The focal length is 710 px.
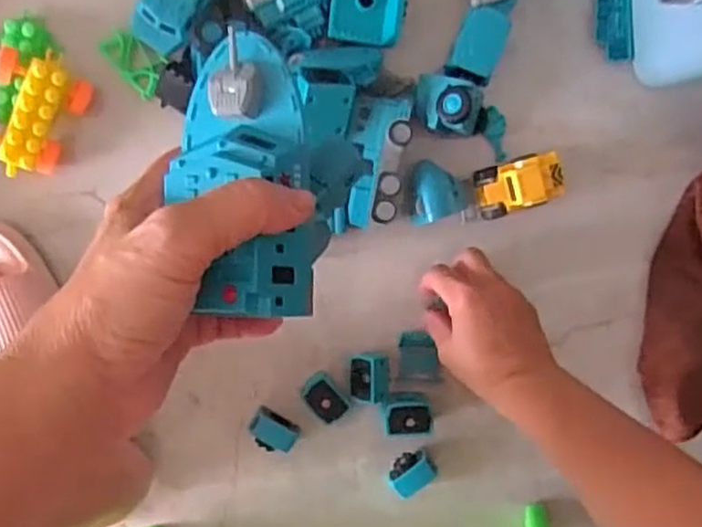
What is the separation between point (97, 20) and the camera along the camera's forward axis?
54.9 cm

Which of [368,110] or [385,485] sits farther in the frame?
[385,485]

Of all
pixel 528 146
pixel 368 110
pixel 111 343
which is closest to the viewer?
pixel 111 343

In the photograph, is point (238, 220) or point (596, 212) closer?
point (238, 220)

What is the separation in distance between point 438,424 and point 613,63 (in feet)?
1.02

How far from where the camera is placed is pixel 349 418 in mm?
558

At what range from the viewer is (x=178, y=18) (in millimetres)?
495

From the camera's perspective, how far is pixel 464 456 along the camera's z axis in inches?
22.12

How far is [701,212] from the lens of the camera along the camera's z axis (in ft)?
1.76

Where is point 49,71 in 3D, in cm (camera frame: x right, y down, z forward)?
(-20.3, -12.8, 48.6)

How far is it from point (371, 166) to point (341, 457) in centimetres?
23.2

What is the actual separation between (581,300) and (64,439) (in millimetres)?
450

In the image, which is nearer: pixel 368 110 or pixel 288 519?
pixel 368 110

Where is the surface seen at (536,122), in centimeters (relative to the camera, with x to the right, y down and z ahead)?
(14.4, -10.8, 55.4)

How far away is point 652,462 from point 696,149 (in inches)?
12.47

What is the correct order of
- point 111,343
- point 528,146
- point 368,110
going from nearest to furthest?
point 111,343 → point 368,110 → point 528,146

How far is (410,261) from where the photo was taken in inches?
21.55

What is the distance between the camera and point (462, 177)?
0.55m

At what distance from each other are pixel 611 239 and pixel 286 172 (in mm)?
383

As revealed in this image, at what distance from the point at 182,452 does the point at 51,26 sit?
340 mm

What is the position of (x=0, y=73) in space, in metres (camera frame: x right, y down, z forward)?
(-0.235, -0.127, 0.484)

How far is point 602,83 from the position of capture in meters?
0.55

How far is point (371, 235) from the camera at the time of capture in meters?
0.54
